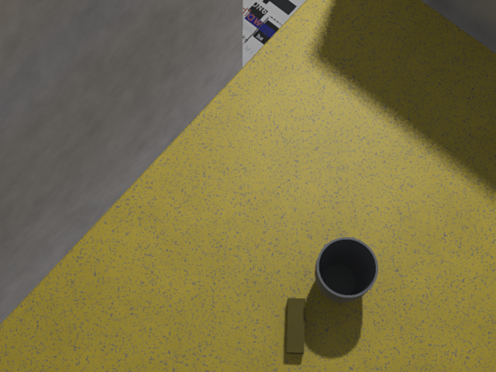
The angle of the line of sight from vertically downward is 18 degrees.
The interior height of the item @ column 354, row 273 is 3.4 in.
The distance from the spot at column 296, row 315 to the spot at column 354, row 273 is 3.8 in.
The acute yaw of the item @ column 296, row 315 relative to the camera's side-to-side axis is 88 degrees.
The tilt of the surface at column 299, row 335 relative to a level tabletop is 0 degrees.
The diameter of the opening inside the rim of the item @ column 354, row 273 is 2.7 in.
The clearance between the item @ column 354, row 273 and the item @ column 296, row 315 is 0.8 in.
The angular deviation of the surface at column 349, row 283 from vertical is 90 degrees.
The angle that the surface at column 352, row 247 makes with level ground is 86 degrees.
